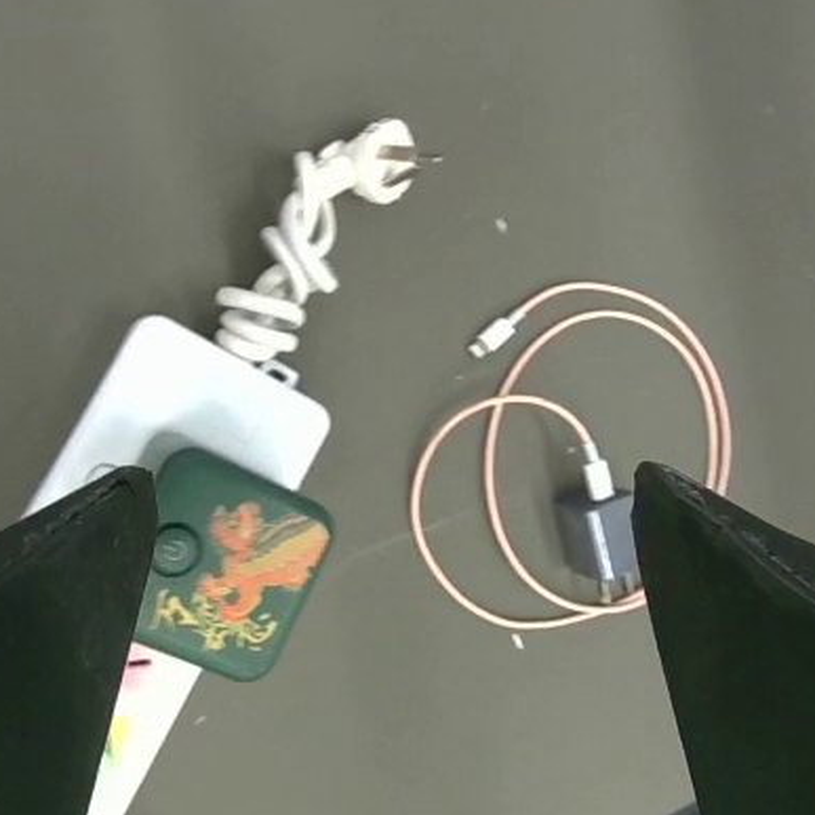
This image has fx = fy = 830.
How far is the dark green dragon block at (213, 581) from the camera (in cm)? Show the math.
Real size ≈ 5.6 cm
Endpoints: (181, 661), (256, 475)
Size in pixels = √((256 − 181)² + (661 − 475)²) = 201 px
Distance = focal length × real size / size in pixels = 830 × 5.6 / 201 = 23.1 cm
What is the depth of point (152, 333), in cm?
28.2
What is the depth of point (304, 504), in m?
0.242
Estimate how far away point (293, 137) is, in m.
0.329
